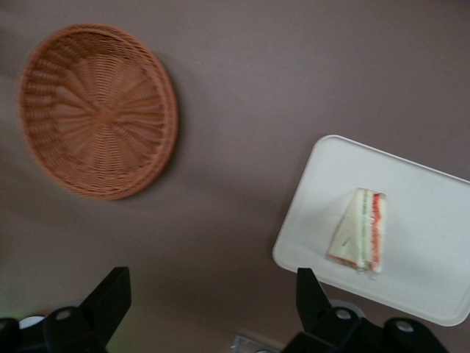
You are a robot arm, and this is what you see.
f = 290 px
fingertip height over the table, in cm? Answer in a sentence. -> I'd estimate 36.9 centimeters.
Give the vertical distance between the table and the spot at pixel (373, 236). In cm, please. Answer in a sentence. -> Its height is 9.0 centimeters.
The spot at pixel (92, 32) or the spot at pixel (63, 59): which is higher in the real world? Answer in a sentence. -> The spot at pixel (92, 32) is higher.
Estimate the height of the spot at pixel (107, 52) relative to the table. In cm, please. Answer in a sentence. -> Its height is 1.9 centimeters.
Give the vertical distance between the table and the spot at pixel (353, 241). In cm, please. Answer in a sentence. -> It's 6.7 centimeters up.
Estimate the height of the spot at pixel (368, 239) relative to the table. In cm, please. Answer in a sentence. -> It's 9.1 centimeters up.
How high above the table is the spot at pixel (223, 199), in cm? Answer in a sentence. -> It's 0.0 centimeters up.
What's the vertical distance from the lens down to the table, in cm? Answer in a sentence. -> The camera is at 51.8 centimeters.
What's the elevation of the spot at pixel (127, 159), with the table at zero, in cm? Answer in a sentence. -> Its height is 1.5 centimeters.
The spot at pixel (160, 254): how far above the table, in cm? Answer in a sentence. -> Its height is 0.0 centimeters.
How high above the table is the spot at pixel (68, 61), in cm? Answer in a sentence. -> Its height is 2.1 centimeters.
